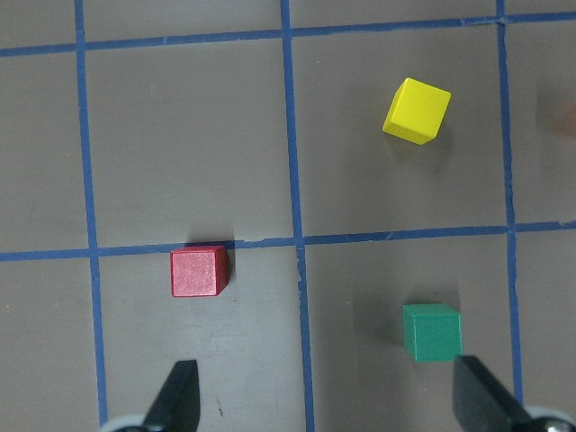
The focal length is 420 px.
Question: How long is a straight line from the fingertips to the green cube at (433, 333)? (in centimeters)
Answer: Distance is 31 cm.

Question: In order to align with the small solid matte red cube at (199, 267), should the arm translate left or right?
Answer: That's left.

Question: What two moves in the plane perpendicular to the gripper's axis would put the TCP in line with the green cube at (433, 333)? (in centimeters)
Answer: The alignment correction needed for the green cube at (433, 333) in the gripper's own frame is 13 cm to the right and 9 cm down.

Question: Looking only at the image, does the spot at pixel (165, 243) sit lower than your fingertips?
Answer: No.

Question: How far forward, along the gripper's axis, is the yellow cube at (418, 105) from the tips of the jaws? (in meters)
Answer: Roughly 0.28 m.

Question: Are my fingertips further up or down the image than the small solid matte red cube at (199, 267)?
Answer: In the image, the fingertips appear further down.

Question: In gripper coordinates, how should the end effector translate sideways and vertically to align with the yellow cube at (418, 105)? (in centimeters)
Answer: Shift 12 cm to the right and 14 cm up.

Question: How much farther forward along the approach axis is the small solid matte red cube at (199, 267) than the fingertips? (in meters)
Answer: Roughly 0.27 m ahead of the tips.

